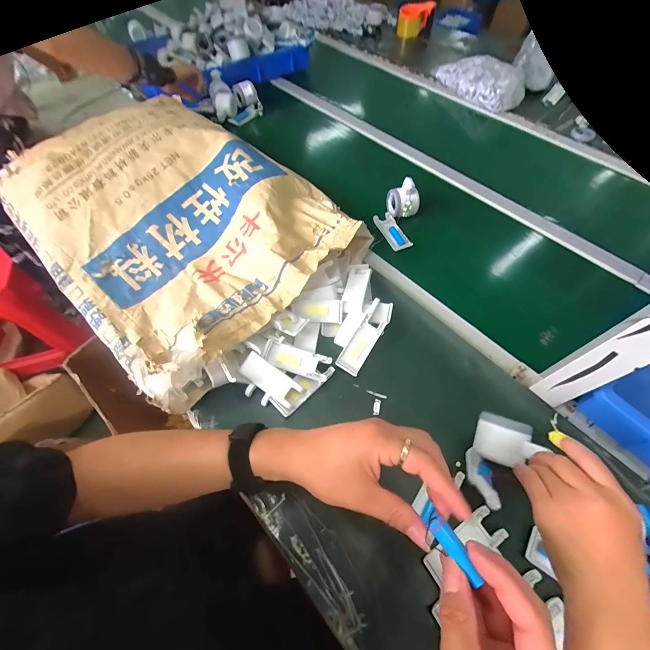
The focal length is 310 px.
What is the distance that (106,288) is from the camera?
58.7 cm

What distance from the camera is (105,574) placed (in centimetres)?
28.8

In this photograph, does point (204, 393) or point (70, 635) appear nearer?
point (70, 635)

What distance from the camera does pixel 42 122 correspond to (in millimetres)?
1086

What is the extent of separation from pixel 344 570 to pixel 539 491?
238 mm

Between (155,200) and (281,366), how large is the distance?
0.479 m

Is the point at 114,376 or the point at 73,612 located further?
the point at 114,376

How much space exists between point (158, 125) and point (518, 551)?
1.054 meters

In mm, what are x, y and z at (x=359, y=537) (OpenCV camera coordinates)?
(48, 291, 427)

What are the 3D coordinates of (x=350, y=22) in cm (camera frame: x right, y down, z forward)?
(11.4, -132.9, 136.9)

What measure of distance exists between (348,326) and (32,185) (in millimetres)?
781

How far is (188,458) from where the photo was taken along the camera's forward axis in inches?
11.71

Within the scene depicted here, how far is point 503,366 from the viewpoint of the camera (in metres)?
0.511

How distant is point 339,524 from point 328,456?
0.787 feet

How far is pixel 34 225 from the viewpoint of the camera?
2.135 ft

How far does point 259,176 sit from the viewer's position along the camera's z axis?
613 millimetres

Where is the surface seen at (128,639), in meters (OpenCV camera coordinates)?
(-0.176, 0.281, 0.279)

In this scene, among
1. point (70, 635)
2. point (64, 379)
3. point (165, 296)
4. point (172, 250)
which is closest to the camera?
point (70, 635)

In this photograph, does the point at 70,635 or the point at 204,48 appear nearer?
the point at 70,635

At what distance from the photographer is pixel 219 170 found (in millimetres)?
657

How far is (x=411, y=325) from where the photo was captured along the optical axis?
538mm

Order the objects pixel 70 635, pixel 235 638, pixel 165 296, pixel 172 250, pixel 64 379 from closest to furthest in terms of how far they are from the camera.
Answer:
pixel 70 635 → pixel 235 638 → pixel 165 296 → pixel 172 250 → pixel 64 379

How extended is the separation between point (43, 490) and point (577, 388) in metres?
0.591
